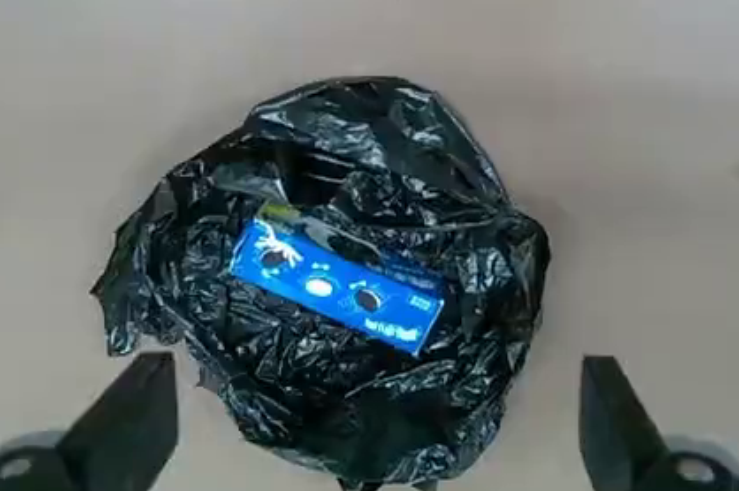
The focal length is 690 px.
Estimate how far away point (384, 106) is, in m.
0.557
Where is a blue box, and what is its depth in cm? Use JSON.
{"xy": [276, 258], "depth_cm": 56.5}
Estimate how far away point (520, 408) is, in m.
0.672
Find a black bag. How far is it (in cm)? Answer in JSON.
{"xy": [370, 156], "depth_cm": 51.4}
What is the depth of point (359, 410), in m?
0.623
